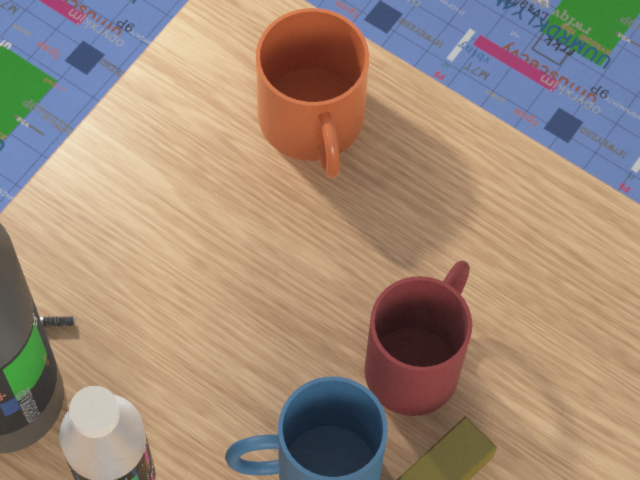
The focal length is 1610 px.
Q1. Given the mug located at x=312, y=73 and the bottle located at x=105, y=438, return the one farther from the camera.
Options: the mug | the bottle
A1. the mug

Q2. Depth order question: does the point at x=288, y=341 come after the point at x=336, y=6 going away from the camera?
Options: Yes | No
A2. No

Q3. How much is the distance from the mug located at x=312, y=73 to the bottle located at x=105, y=438?
Options: 2.5 ft | 4.6 ft | 8.7 ft | 1.3 ft
A3. 1.3 ft

Q4. The point at x=269, y=379 is how far from the camera?
Options: 2.2 ft | 3.9 ft | 7.0 ft
A4. 3.9 ft

Q5. Please tell me the depth of the point at x=310, y=440 as seen from the camera.
Options: 7.8 ft | 32.1 ft | 15.8 ft | 3.8 ft
A5. 3.8 ft

Q6. The point at x=476, y=121 is how far from the camera?
Options: 8.4 ft | 4.2 ft | 2.1 ft | 1.0 ft
A6. 4.2 ft

Q7. So is the point at x=435, y=351 further from the camera than 10 ft, would you say?
Options: Yes | No
A7. No

Q8. Depth reading at the point at x=228, y=298?
Options: 5.8 ft | 4.0 ft | 1.9 ft | 2.7 ft
A8. 4.0 ft

